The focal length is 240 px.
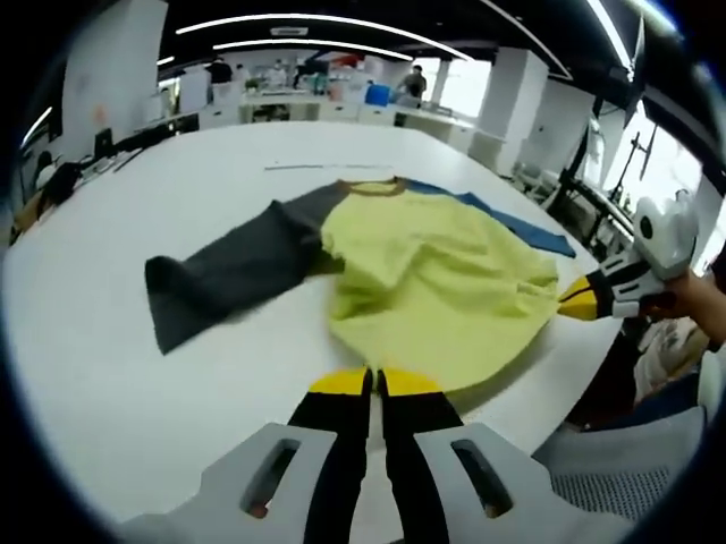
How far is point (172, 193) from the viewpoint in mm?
322

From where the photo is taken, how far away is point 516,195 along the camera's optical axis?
621 mm

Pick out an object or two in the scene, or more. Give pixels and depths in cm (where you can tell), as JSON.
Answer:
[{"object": "white round table", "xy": [136, 374]}, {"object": "dark grey sleeve", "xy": [227, 278], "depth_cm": 20.6}, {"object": "blue sleeve", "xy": [516, 223], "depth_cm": 44.7}]

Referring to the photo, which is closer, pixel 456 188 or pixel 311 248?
pixel 311 248

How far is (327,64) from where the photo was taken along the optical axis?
13.884ft

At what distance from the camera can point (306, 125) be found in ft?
2.647

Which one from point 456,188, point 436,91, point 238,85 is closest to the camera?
point 456,188

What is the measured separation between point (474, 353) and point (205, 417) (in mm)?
220

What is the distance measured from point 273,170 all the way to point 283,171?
0.072ft

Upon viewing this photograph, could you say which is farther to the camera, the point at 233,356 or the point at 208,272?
the point at 208,272

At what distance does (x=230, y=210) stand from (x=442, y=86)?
626.3cm

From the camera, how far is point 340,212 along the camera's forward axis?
33.4 cm

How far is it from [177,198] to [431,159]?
681 mm

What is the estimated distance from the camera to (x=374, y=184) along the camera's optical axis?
1.402 ft

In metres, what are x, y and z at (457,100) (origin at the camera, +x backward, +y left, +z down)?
(-4.254, -1.933, -3.803)

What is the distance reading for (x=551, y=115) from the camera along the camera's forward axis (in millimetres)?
2805

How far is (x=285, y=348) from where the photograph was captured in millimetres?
177

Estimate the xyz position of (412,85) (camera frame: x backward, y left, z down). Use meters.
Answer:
(-3.293, -0.695, -3.188)
